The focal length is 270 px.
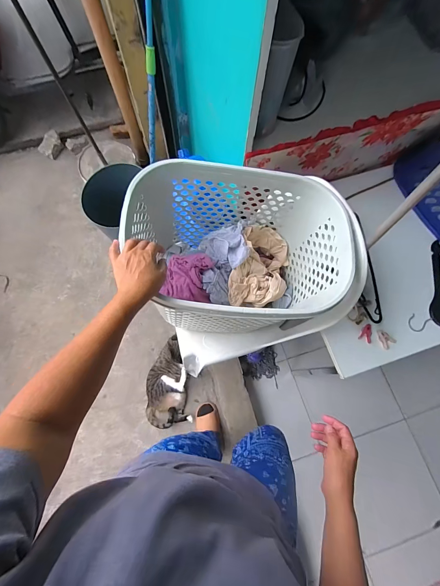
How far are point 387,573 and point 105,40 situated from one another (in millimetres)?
2183

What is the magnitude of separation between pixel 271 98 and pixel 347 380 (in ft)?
3.75

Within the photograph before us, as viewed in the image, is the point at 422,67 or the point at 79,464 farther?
the point at 79,464

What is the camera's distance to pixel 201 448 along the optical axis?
0.62 meters

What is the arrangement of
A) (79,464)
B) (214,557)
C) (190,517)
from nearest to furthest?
1. (214,557)
2. (190,517)
3. (79,464)

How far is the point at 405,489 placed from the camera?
1.09 meters

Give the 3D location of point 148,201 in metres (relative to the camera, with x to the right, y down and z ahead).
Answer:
(-0.212, -0.270, 0.803)

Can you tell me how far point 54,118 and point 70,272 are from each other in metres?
0.84

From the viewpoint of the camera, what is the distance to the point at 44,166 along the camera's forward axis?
1407 millimetres

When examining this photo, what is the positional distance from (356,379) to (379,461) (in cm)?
35.1

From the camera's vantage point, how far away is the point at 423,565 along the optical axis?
977 millimetres

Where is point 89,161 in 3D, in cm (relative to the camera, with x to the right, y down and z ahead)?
(-60.3, -60.3, 125.8)

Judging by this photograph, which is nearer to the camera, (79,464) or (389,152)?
(389,152)

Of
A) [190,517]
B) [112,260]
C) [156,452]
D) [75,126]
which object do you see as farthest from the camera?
[75,126]

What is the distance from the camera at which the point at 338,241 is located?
57.8 centimetres

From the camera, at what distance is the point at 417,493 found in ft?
3.52

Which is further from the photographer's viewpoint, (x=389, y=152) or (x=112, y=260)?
(x=389, y=152)

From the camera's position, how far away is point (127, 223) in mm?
486

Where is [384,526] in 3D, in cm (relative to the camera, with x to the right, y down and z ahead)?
(66.8, 95.2, 105.5)

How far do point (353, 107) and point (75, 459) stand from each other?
68.75 inches

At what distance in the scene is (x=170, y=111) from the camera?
1084mm

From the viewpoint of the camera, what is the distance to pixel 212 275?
0.67m

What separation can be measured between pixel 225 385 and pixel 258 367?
0.590 ft
